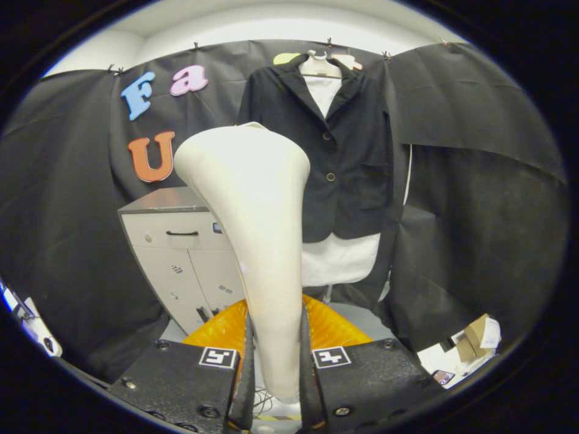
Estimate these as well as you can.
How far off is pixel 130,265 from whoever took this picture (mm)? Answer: Looks like 883 millimeters.
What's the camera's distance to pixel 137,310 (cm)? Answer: That's 85.6 centimeters.
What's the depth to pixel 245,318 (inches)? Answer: Pixel 245,318 sits about 4.1 inches away.
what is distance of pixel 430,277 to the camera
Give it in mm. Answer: Depth: 877 millimeters.
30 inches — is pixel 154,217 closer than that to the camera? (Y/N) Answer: Y
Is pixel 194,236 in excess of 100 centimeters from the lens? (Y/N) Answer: N
